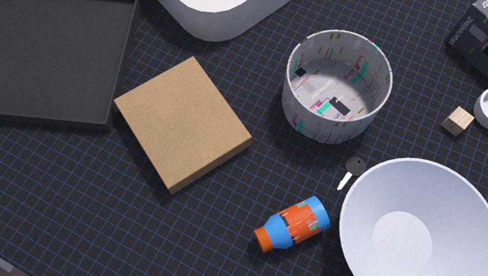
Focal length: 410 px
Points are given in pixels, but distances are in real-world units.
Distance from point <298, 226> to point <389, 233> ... 133 mm
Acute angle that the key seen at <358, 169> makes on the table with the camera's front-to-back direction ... 40°
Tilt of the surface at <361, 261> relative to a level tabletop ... 48°
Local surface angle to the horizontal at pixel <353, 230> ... 48°
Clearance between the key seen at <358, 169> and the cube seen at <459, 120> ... 133 mm
